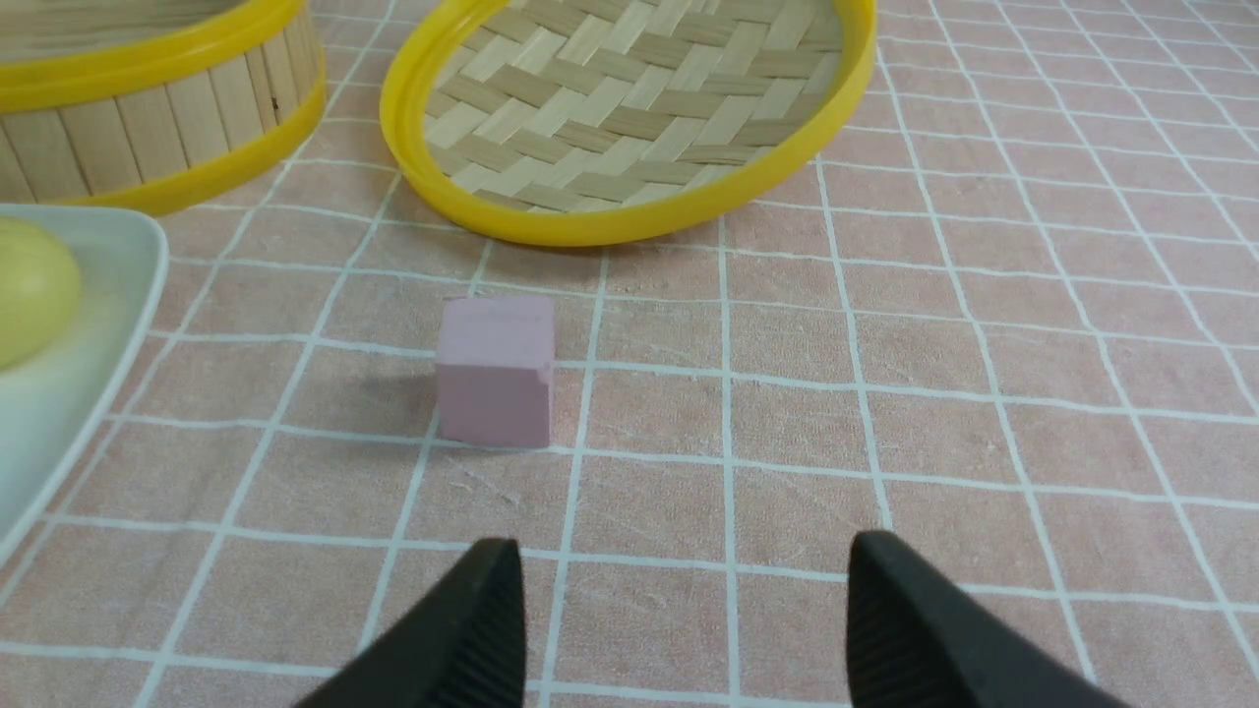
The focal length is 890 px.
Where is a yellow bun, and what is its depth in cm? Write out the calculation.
Pixel: (29, 290)
Endpoints: (40, 228), (40, 350)
Apparent size = 350 - 228 = 122 px
Physical size ≈ 4.0 cm
Depth = focal length × physical size / apparent size = 890 × 4.0 / 122 = 29.2 cm
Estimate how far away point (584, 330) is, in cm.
33.0
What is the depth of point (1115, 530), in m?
0.275
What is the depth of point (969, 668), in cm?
8.2
